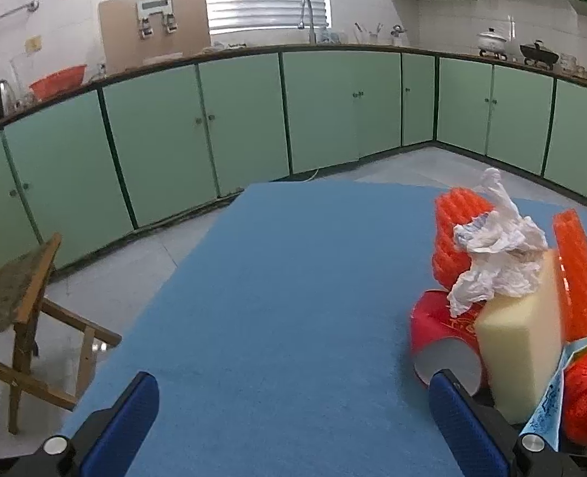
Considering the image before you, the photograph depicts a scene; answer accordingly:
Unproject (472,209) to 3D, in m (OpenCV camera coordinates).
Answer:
(0.115, -0.021, 0.195)

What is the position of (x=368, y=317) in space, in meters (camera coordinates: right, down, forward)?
(0.059, 0.061, 0.256)

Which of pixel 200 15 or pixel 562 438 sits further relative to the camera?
pixel 200 15

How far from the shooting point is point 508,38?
184.2 cm

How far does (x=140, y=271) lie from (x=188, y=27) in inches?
45.74

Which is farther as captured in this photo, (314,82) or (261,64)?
(314,82)

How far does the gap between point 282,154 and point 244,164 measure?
0.22 meters

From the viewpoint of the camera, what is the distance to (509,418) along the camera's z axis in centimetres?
15.5

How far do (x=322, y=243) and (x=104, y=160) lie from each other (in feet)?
3.97

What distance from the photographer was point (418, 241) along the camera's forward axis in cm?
34.4

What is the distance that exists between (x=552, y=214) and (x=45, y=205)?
1.56 m

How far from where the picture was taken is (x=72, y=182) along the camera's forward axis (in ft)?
3.75

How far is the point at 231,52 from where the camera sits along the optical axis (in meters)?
1.33

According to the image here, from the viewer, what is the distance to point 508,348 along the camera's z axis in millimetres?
142

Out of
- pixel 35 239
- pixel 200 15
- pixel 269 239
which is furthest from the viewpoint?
pixel 200 15

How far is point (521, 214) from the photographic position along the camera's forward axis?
389mm

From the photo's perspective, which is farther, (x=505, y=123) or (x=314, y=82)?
(x=505, y=123)

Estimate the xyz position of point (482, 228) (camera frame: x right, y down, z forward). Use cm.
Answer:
(11.0, -0.8, 17.4)

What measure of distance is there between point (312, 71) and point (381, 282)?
1576mm

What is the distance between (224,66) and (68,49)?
0.88m

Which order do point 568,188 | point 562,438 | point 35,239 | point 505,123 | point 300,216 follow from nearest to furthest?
point 562,438 → point 300,216 → point 35,239 → point 568,188 → point 505,123

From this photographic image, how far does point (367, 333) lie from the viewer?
0.790ft

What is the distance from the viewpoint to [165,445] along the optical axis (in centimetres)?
16.9
